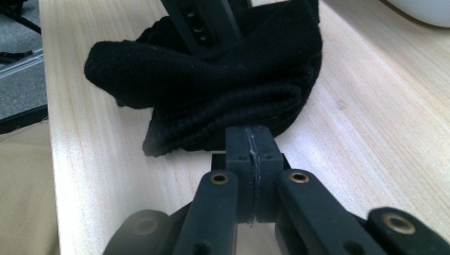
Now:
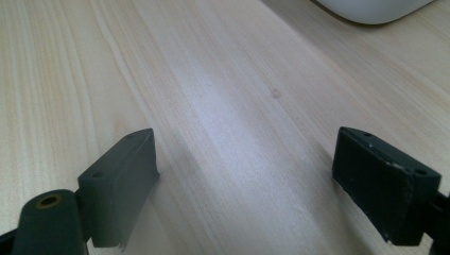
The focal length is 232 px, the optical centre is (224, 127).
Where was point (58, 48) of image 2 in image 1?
hidden
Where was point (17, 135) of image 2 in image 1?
[97, 137]
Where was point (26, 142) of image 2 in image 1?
[105, 144]
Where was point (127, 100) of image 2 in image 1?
hidden
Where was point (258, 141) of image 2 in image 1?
[324, 155]
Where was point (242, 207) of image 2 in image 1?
hidden
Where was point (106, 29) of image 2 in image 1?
hidden
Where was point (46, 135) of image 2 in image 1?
[121, 138]
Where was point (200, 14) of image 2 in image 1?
hidden
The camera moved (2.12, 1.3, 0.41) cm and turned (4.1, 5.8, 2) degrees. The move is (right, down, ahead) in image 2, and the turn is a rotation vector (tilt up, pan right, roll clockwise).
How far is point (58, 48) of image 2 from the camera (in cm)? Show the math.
In image 1: hidden, so can't triangulate
Depth ~ 14.5 cm
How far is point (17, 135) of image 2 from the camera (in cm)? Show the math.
In image 1: (97, 137)
Lens distortion: small
Corrected for the turn = (97, 137) rotated by (-4.1, -5.8, -2) degrees = (64, 160)
Shift in x = 64 - 17 = 47 px
Pixels from centre = 64 - 224 = -160 px
Depth = (focal length * move right - pixels from centre * move ahead) / shift = (232 * 2.12 - (-160) * 0.41) / 47 = (491.84 - (-65.6)) / 47 = 557.44 / 47 = 11.9 cm
